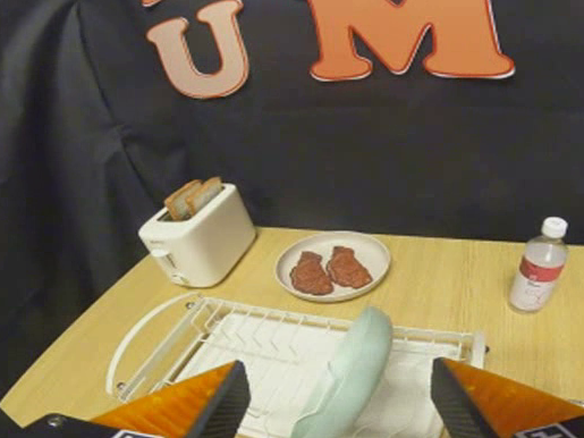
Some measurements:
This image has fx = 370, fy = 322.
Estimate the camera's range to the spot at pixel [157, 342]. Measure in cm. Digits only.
58.1
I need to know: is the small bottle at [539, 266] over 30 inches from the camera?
No
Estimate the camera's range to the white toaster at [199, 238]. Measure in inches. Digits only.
24.4
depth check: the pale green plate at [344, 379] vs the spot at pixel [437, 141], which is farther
spot at pixel [437, 141]
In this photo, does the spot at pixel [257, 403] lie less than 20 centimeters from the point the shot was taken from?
No
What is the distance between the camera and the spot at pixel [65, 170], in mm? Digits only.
884
